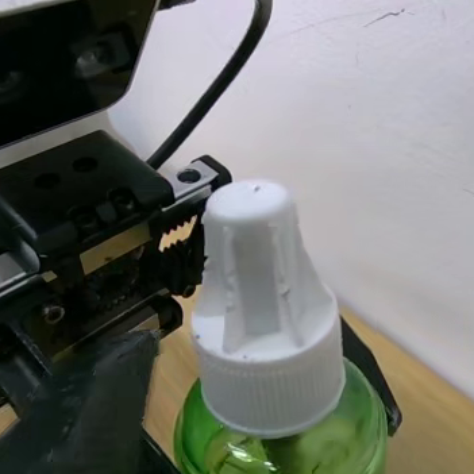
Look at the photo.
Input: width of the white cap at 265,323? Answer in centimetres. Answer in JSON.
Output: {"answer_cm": 2.5}
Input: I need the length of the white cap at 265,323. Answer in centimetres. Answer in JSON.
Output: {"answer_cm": 4.5}
